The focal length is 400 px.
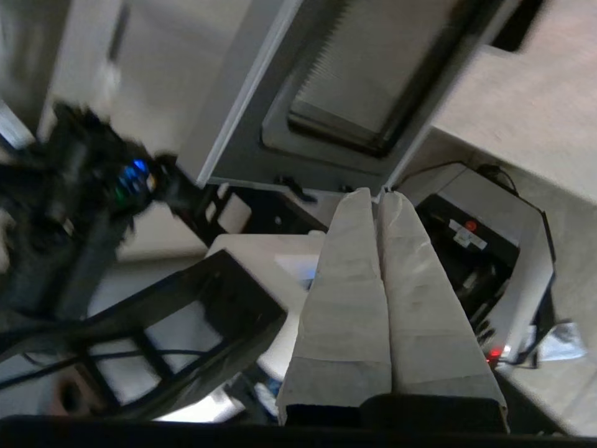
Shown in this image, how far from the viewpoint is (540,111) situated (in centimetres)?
38.0

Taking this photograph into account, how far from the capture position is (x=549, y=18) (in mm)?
372

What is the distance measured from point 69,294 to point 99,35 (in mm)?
494

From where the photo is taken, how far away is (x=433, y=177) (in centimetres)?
102.4

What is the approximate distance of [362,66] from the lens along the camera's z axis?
1.008 feet

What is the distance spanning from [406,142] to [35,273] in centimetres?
49.6

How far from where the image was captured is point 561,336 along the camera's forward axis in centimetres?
101.6

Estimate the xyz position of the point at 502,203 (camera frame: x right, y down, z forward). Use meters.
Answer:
(0.502, -0.050, 0.941)

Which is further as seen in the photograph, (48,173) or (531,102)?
(48,173)

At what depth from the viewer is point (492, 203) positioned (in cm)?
94.9

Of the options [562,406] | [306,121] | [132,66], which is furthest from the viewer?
[562,406]

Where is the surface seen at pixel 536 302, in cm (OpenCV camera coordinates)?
(56.9, 18.9, 90.8)

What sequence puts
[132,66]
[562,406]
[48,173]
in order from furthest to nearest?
[562,406] → [132,66] → [48,173]

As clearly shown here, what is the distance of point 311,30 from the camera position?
24.3 cm

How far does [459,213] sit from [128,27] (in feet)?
2.699

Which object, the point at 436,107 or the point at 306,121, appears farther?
the point at 436,107

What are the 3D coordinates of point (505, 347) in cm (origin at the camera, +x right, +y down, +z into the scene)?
(50.8, 30.3, 93.7)

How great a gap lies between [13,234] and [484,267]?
3.078 feet

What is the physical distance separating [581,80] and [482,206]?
0.629 m

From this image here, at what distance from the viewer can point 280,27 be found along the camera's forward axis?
0.737 ft

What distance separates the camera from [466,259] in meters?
1.001

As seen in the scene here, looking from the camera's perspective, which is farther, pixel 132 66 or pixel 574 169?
pixel 132 66

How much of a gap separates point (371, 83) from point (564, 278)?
101.4 centimetres
